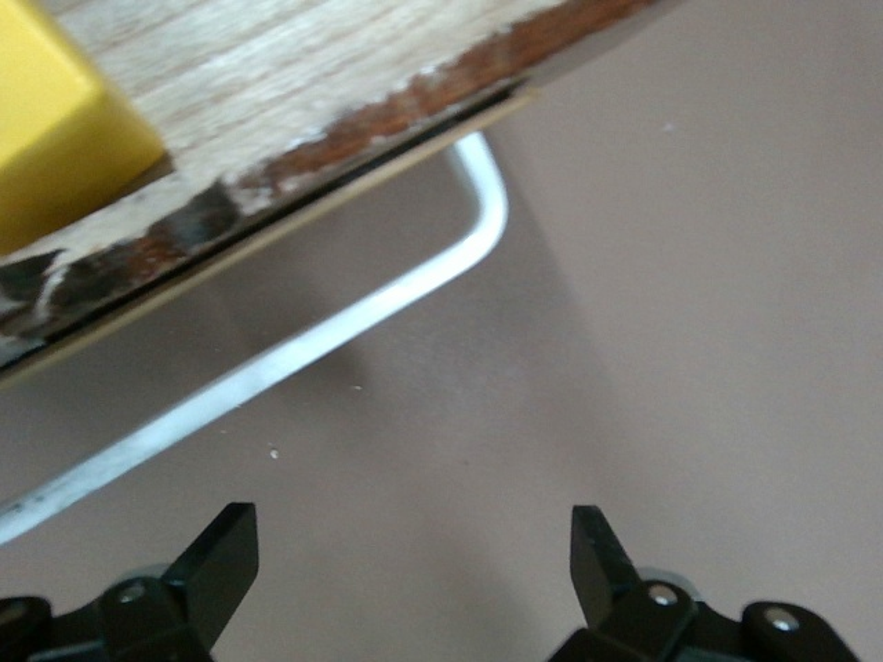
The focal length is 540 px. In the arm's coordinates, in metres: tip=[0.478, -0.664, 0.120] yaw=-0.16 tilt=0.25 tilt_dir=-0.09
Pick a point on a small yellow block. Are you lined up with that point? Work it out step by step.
Small yellow block: pixel (75, 144)
Where the gripper would land: (368, 436)
Gap right in the image ~ -0.072 m
Gap up in the image ~ 0.105 m
Image right, in the arm's axes = (cos(yaw), sin(yaw)) = (cos(-0.16), sin(-0.16)) = (0.987, -0.159)
Image up, in the arm's axes = (-sin(yaw), cos(yaw)) = (0.159, 0.987)
Move = gap right * image right + gap up * image up = -0.072 * (0.987, -0.159) + 0.105 * (0.159, 0.987) = (-0.054, 0.115) m
Target = tip + move = (0.478, -0.664) + (-0.054, 0.115) = (0.424, -0.549) m
Length of the move = sqrt((-0.054)**2 + 0.115**2) = 0.127 m
Lined up (within 0.02 m)? 0.127 >= 0.02, so no
